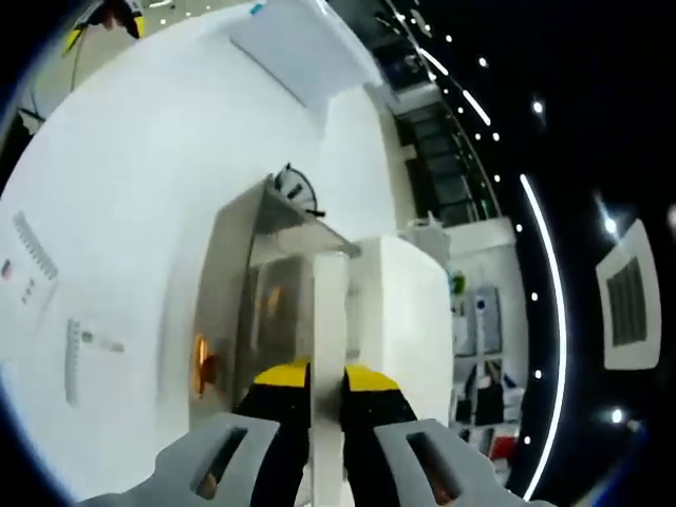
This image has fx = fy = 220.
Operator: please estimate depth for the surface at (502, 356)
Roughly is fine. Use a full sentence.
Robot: The surface at (502, 356) sits 130 in from the camera.
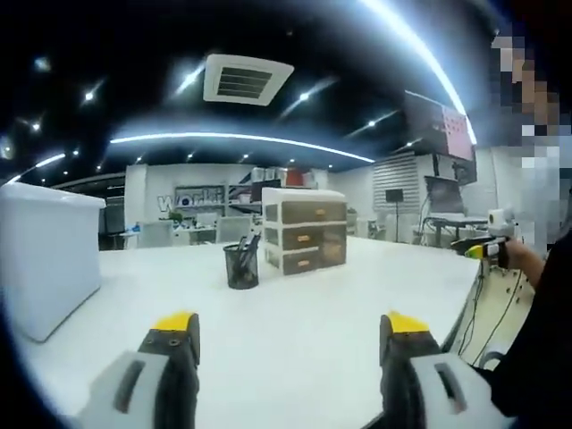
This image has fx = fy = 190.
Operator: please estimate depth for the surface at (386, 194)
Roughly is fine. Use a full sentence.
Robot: The surface at (386, 194) sits 195 in from the camera.
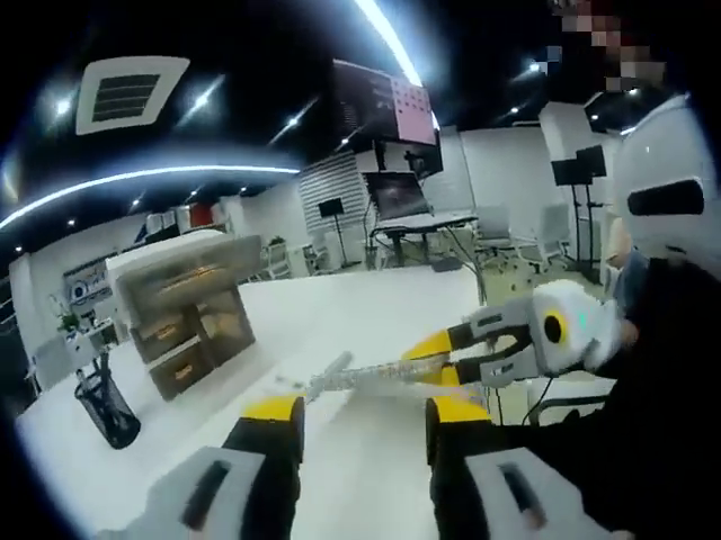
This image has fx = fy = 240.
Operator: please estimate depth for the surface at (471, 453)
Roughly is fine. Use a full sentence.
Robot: The surface at (471, 453) sits 2 in from the camera.
